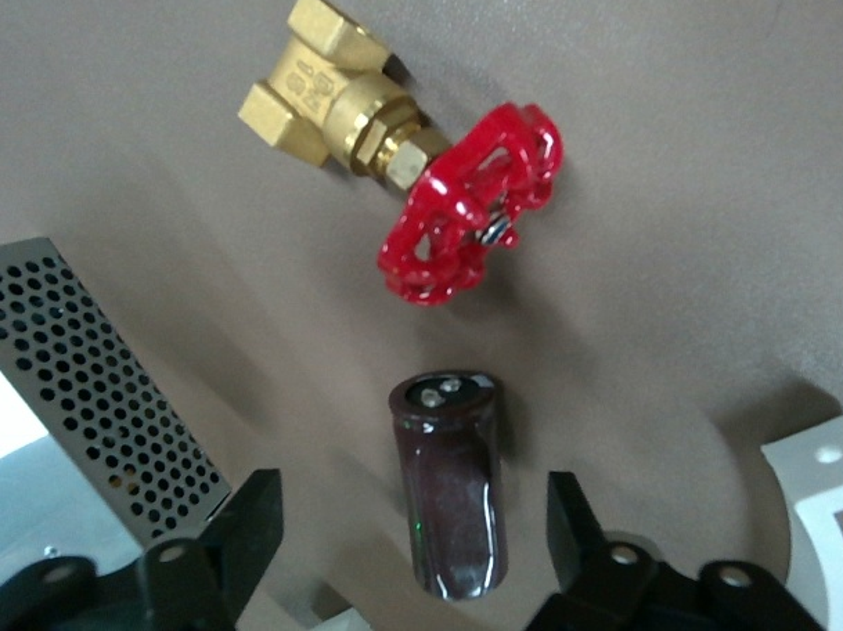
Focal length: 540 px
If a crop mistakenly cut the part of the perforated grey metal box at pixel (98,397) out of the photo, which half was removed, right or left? Left
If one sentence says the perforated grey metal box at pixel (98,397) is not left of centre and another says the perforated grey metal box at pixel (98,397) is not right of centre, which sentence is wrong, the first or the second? The first
